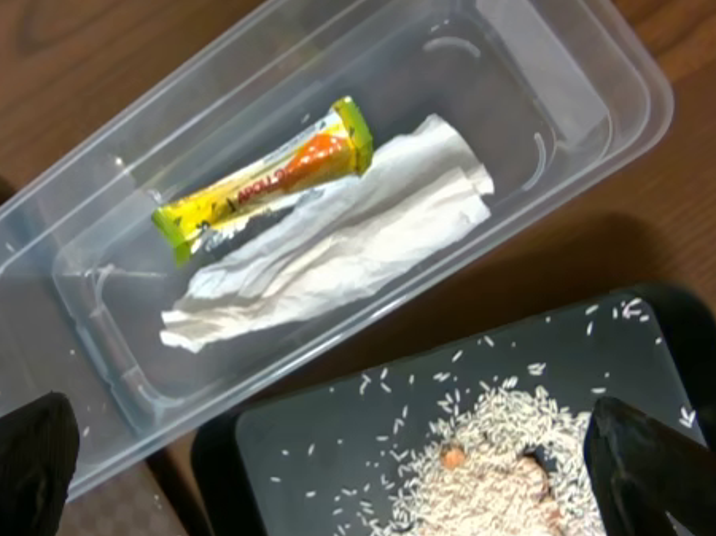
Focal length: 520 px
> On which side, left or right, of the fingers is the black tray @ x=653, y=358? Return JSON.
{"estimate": "right"}
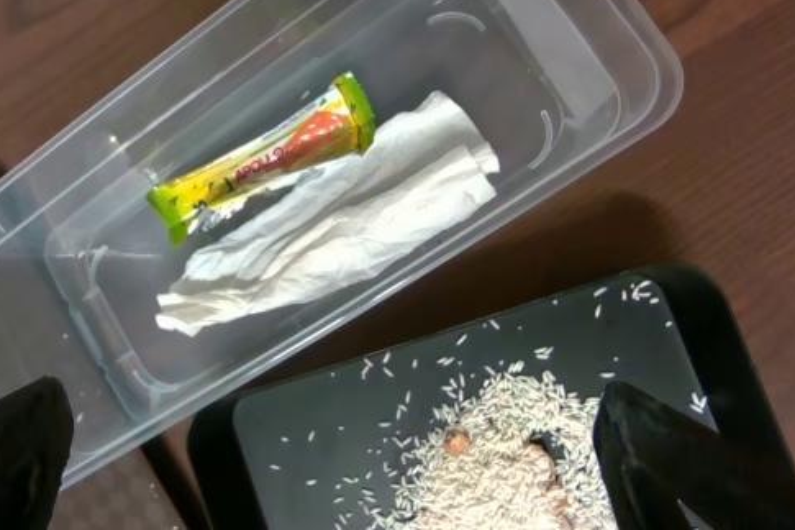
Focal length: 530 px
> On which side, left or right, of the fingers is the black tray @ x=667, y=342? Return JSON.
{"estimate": "right"}
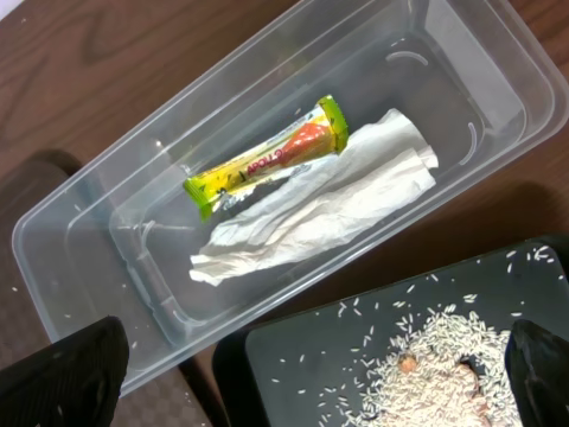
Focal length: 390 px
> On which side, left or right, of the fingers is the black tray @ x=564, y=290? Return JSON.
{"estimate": "right"}
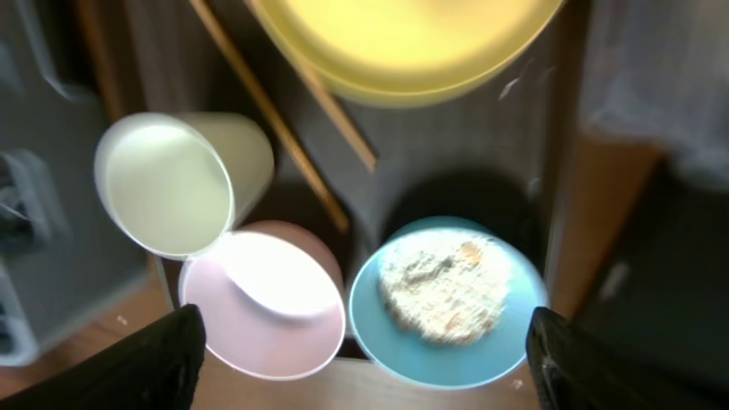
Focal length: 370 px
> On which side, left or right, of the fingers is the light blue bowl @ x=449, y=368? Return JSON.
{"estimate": "right"}
